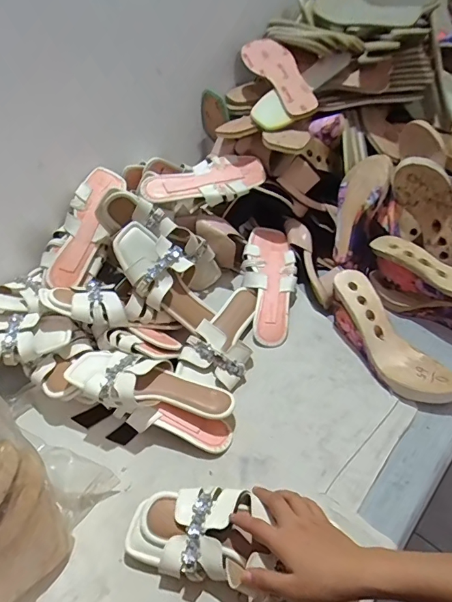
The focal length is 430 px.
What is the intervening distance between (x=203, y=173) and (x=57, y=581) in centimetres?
63.2

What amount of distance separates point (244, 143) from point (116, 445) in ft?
1.96

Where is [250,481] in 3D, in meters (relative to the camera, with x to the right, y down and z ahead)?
(0.031, 0.231, 0.550)

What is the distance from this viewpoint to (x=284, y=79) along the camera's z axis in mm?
832

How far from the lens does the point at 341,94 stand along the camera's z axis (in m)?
0.85

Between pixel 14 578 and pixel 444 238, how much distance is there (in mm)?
793

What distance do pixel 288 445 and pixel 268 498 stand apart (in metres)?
0.11

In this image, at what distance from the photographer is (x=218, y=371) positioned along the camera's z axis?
654 millimetres

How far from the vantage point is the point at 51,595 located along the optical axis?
47.4 centimetres

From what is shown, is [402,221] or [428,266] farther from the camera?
[402,221]

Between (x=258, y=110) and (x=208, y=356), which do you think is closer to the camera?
(x=208, y=356)

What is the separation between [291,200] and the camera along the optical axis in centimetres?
79.1

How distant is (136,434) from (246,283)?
1.083ft

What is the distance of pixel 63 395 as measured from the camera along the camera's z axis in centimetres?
61.1

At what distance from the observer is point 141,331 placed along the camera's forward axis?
68.9cm

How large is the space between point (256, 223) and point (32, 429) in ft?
1.83

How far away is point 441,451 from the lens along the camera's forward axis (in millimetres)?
569

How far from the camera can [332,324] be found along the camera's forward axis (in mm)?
736

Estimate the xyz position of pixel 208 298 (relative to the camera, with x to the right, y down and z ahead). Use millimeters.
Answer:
(-33, -4, 816)

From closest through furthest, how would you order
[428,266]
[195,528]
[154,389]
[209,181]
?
[195,528] < [154,389] < [428,266] < [209,181]

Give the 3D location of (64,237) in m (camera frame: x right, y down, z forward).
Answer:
(-0.274, -0.108, 0.738)

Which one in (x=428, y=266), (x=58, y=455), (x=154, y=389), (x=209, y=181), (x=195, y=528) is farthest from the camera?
(x=209, y=181)

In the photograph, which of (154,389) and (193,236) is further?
(193,236)
